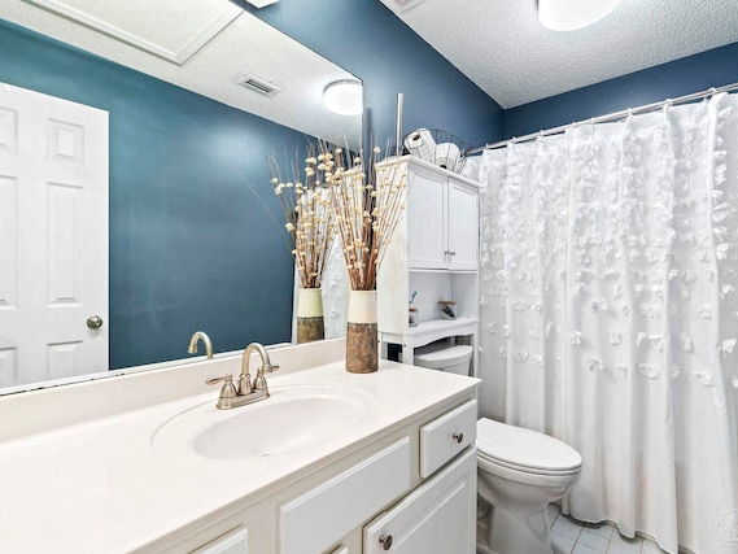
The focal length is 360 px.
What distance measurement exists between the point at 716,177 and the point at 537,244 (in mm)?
725

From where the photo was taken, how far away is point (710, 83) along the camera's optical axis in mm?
2126

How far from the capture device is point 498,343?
6.80ft

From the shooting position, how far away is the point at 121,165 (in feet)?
3.10

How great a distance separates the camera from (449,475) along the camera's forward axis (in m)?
1.08

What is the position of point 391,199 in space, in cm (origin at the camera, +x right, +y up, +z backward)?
(9, 33, -153)

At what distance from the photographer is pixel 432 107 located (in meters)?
2.13

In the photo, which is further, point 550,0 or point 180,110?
point 550,0

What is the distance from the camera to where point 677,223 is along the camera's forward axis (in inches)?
61.7

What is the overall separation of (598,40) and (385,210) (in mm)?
1731

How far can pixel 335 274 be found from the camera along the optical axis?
1474 mm

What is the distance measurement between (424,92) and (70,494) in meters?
2.19

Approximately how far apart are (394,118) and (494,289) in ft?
3.56

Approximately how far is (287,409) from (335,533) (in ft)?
1.24

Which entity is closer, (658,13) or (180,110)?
(180,110)

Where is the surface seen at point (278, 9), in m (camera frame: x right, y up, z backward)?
(-0.34, 1.00, -1.36)

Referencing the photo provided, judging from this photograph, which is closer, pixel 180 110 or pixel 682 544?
pixel 180 110

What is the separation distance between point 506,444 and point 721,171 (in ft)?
4.69

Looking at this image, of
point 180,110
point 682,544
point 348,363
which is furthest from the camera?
point 682,544

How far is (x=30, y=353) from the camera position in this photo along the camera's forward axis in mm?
833

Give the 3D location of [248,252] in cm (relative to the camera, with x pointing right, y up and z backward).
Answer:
(-40, 8, -122)

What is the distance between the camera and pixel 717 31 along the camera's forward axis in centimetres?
196

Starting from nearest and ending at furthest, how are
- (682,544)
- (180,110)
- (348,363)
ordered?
1. (180,110)
2. (348,363)
3. (682,544)
